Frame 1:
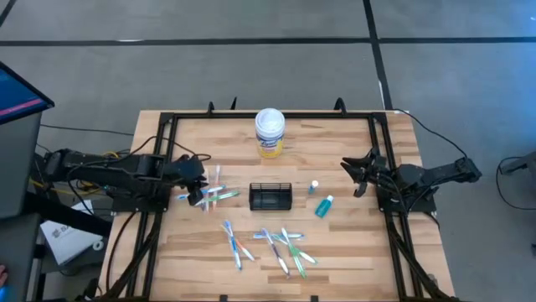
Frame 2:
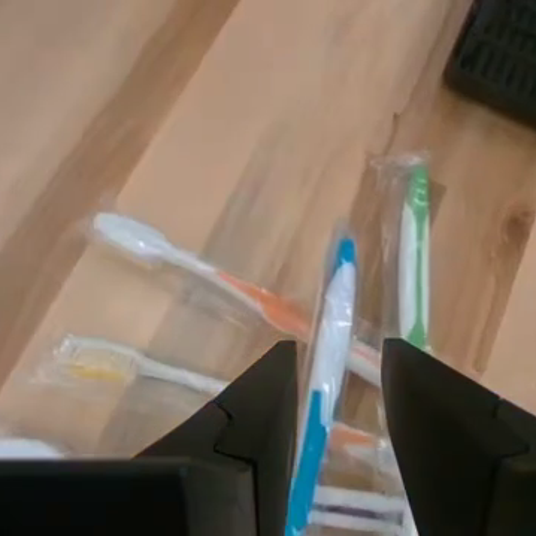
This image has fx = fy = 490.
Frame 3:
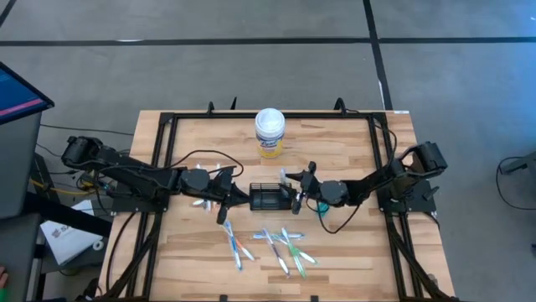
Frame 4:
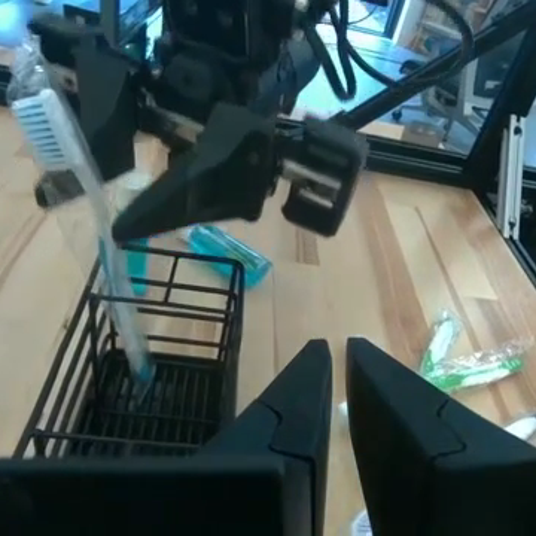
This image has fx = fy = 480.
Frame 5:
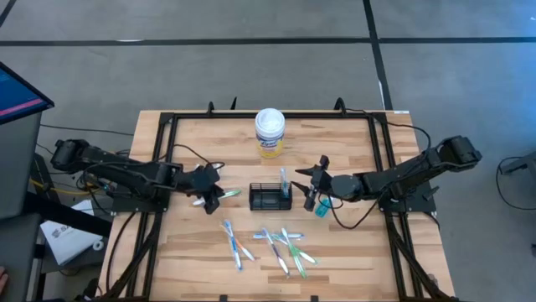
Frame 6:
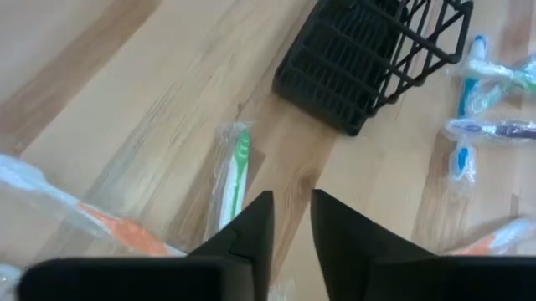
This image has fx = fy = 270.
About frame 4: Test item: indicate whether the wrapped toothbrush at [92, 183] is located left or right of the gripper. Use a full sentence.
To bring the tool in line with the wrapped toothbrush at [92, 183], nudge it left.
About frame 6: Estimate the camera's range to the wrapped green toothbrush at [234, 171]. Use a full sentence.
The estimated depth of the wrapped green toothbrush at [234, 171] from the camera is 7.2 inches.
